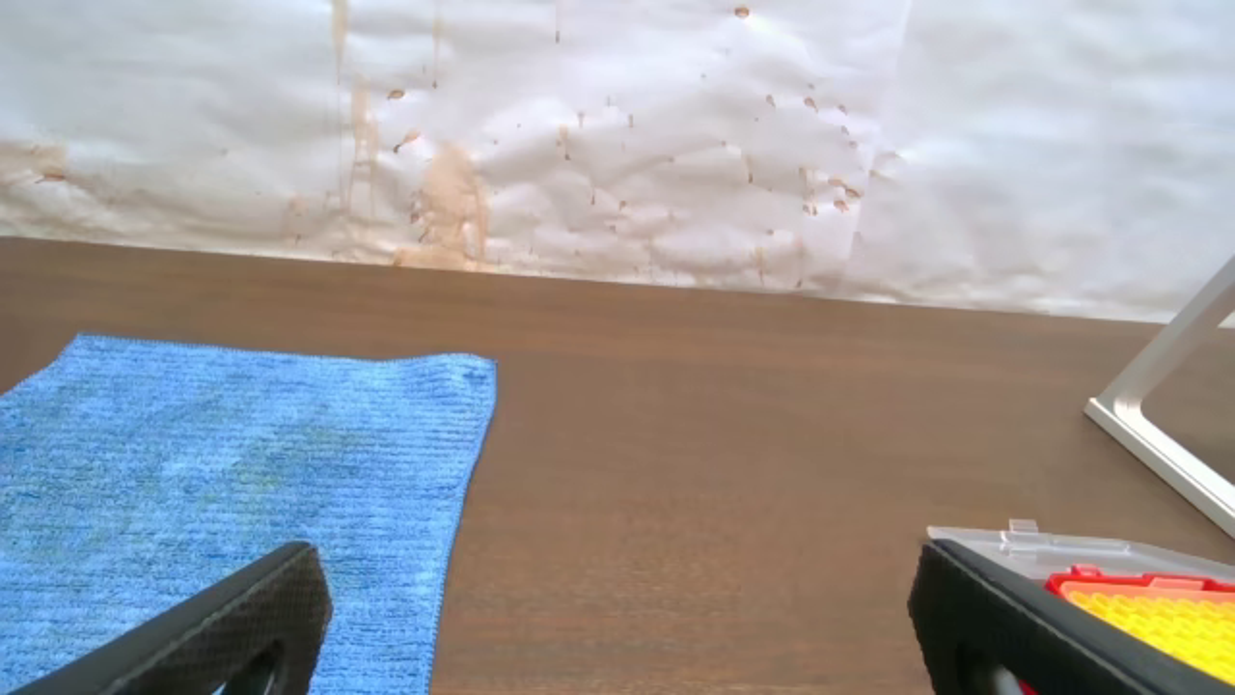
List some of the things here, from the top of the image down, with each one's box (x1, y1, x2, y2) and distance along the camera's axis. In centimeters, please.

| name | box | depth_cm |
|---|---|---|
| white metal stand | [1084, 259, 1235, 537] | 45.7 |
| blue cloth | [0, 336, 496, 695] | 32.6 |
| red and yellow plastic box | [1046, 566, 1235, 685] | 24.3 |

